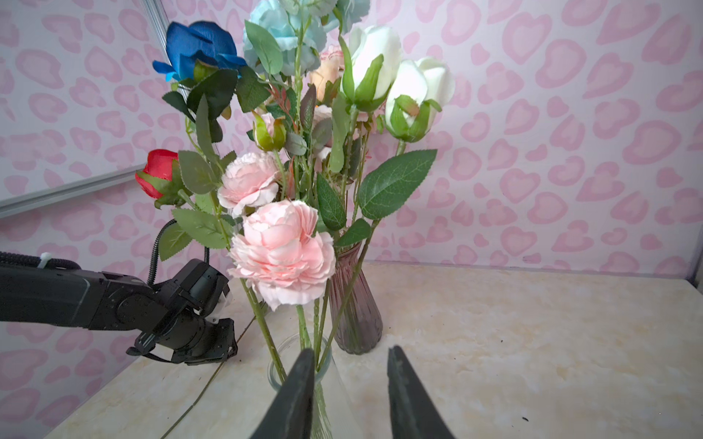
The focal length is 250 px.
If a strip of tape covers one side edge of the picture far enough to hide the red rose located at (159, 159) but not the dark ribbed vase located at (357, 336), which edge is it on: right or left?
Left
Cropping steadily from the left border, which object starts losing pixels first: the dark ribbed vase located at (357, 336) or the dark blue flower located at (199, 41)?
The dark blue flower
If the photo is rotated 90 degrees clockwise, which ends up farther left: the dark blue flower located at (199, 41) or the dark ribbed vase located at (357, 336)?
The dark ribbed vase
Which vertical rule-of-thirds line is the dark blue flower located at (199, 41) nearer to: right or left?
Left
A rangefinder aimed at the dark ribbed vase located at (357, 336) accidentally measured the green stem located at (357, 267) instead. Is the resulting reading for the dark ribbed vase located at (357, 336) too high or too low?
Too low
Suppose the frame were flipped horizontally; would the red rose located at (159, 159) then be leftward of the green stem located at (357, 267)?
No
